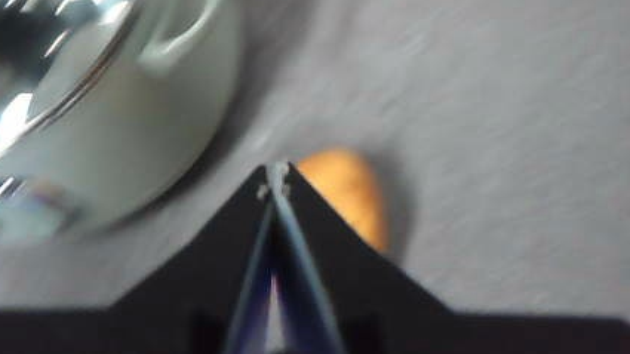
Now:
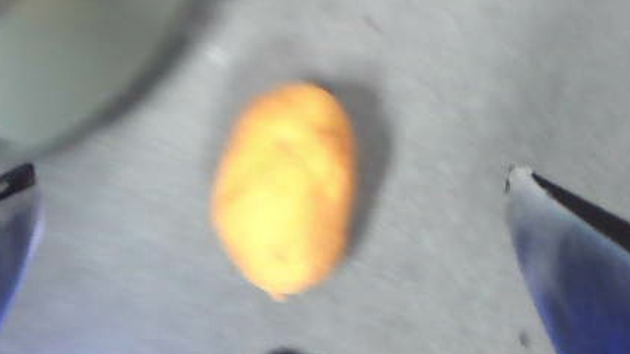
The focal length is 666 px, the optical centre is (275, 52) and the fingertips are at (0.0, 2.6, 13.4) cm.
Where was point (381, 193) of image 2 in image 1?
[409, 245]
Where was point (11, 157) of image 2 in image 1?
[87, 230]
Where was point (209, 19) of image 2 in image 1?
[250, 112]
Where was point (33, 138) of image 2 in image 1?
[115, 207]
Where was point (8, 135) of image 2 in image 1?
[96, 198]
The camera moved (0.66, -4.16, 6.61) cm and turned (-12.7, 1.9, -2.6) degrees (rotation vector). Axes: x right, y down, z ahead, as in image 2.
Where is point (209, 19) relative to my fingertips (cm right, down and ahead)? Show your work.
Match in image 1: (250, 112)
Lens distortion: small
With the camera's turn undone = (250, 112) rotated by (12.7, -1.9, 2.6) degrees = (228, -38)
Disparity in y = -38 − 19 = -57 px
Pixels from centre = -38 − 52 = -90 px
Depth = (focal length × move down − pixels from centre × move ahead) ÷ disparity = (666 × (-4.16) − (-90) × 6.61) ÷ (-57) = (-2770.56 − (-594.9)) ÷ (-57) = -2175.66 ÷ (-57) = 38.2 cm
Right of the camera = (x − centre x) × depth ÷ focal length = (209 − 275) × 38.2 ÷ 666 = -3.8 cm
Down from the camera = (y − centre y) × depth ÷ focal length = (19 − 52) × 38.2 ÷ 666 = -1.9 cm
From the fingertips = (right, down, depth) − fingertips = (-3.8, -1.9, 38.2) − (0.0, 2.6, 13.4) = (-3.8, -4.5, 24.8) cm
Between the fingers? no
